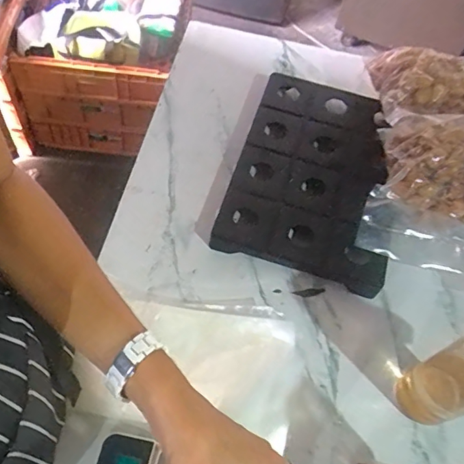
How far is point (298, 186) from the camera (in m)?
0.712
